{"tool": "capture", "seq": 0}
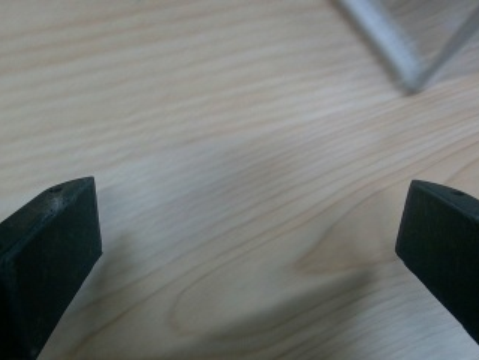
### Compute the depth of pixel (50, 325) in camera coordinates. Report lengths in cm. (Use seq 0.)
6.9 centimetres

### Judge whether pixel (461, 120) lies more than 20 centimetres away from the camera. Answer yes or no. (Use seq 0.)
no

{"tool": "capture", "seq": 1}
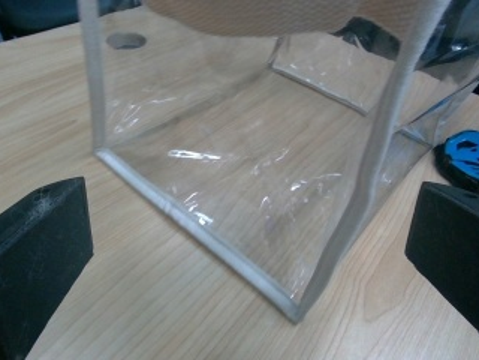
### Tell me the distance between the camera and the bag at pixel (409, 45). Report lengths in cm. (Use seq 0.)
16.4 centimetres

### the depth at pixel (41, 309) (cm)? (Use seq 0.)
6.5 centimetres

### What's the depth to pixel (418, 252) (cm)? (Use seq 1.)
8.8 centimetres

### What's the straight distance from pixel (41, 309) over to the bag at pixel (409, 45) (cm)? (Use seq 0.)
18.4 centimetres

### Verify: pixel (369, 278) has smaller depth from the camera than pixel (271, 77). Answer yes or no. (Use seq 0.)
yes

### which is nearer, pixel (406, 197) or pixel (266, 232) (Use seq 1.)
pixel (266, 232)

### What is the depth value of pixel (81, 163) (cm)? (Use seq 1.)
26.1 centimetres

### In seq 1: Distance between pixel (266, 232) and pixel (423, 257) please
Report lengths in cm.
15.6 centimetres

